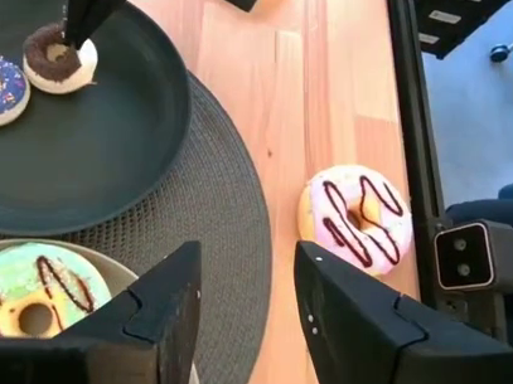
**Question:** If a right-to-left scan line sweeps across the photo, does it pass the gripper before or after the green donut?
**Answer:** Before.

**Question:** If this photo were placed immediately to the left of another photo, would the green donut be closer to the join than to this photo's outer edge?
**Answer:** No.

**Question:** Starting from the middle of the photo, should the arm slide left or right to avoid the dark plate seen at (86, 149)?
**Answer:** Right.

